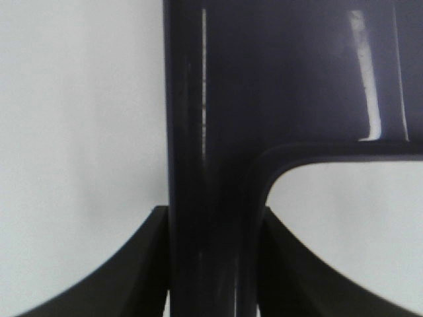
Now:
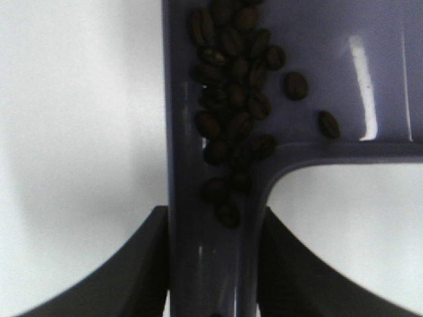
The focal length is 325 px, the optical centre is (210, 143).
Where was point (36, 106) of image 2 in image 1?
[87, 134]
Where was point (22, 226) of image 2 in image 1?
[72, 222]
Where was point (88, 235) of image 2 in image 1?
[120, 227]
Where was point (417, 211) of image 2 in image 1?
[360, 204]
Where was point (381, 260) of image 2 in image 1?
[337, 244]
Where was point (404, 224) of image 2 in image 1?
[352, 215]
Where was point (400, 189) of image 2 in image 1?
[345, 189]
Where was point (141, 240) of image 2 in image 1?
on the gripper
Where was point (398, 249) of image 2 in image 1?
[350, 234]
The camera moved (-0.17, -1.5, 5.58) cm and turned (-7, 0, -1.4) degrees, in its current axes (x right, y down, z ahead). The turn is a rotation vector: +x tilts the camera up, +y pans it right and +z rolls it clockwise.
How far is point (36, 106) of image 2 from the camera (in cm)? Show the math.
Match in image 1: (87, 134)
Lens distortion: small
Corrected for the turn = (87, 134) rotated by (7, 0, 1.4) degrees = (86, 91)
Parallax in x = 86 - 36 = 50 px
Pixels from centre = 86 - 210 = -124 px
Depth = (focal length × move right - pixels from centre × move ahead) / parallax = (325 × (-0.17) - (-124) × 5.58) / 50 = (-55.25 - (-691.92)) / 50 = 636.67 / 50 = 12.7 cm
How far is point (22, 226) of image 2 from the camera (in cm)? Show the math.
Match in image 1: (72, 222)
Lens distortion: small
Corrected for the turn = (72, 222) rotated by (7, 0, 1.4) degrees = (74, 178)
Parallax in x = 74 - 22 = 52 px
Pixels from centre = 74 - 210 = -136 px
Depth = (focal length × move right - pixels from centre × move ahead) / parallax = (325 × (-0.17) - (-136) × 5.58) / 52 = (-55.25 - (-758.88)) / 52 = 703.63 / 52 = 13.5 cm
